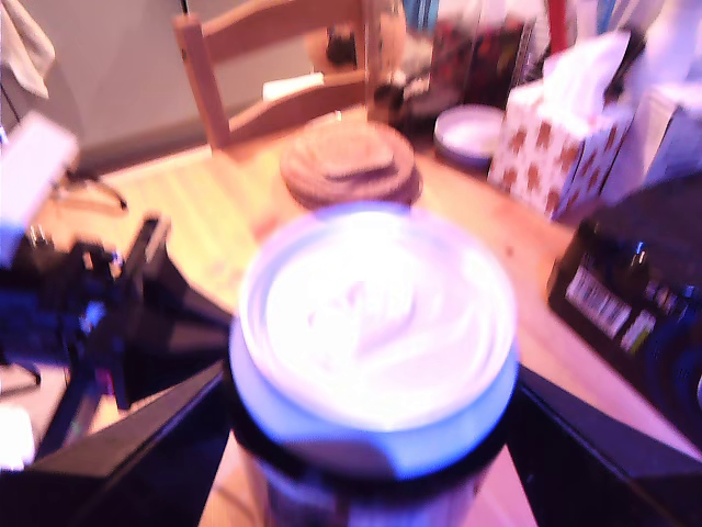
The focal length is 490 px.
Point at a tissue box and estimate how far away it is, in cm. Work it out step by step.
Location: (554, 156)
Edges: (500, 136), (610, 168)
Span in the image = √((610 − 500)² + (168 − 136)²) = 115 px
Real span ≈ 13.9 cm
Distance from the camera = focal length × real span ÷ span in the image = 490 × 13.9 ÷ 115 = 59.2 cm
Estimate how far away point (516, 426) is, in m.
0.12
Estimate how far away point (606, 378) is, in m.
0.47
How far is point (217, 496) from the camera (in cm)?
40.2
